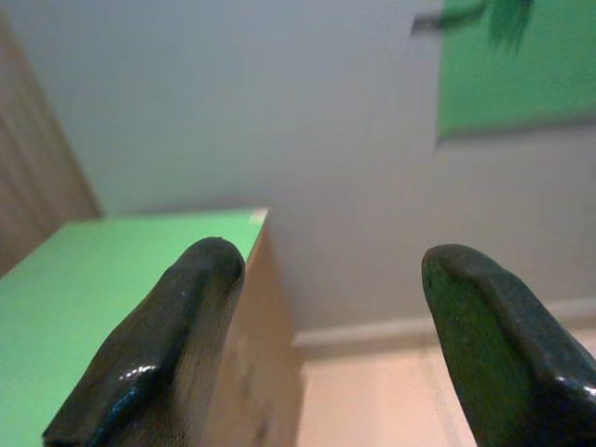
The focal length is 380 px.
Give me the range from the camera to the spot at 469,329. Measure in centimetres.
Maybe 7.5cm.
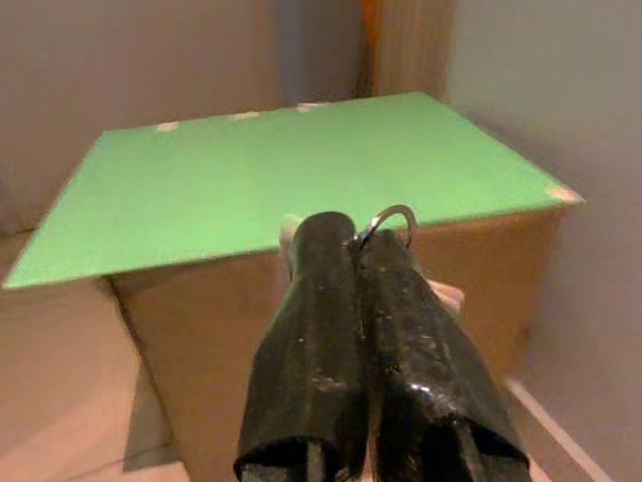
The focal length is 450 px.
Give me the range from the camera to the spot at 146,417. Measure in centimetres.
Maybe 84.4cm.
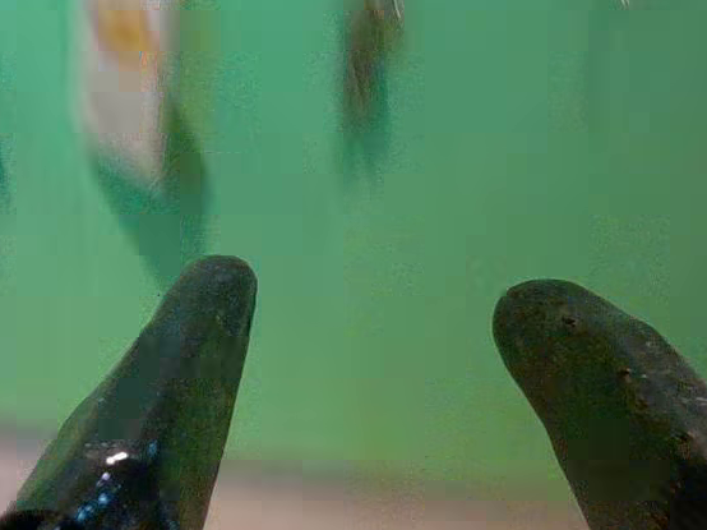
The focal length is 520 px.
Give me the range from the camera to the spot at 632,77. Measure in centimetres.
Maybe 21.7cm.
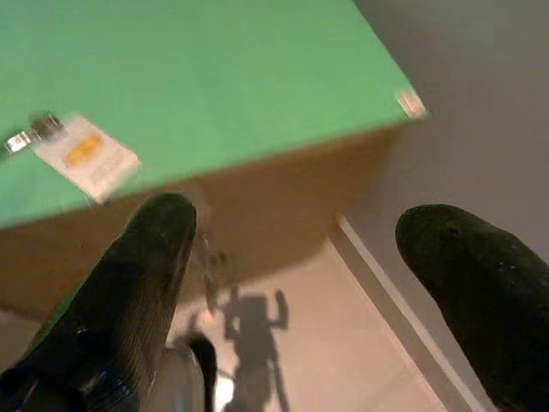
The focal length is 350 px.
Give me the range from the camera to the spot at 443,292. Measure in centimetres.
Maybe 8.3cm.
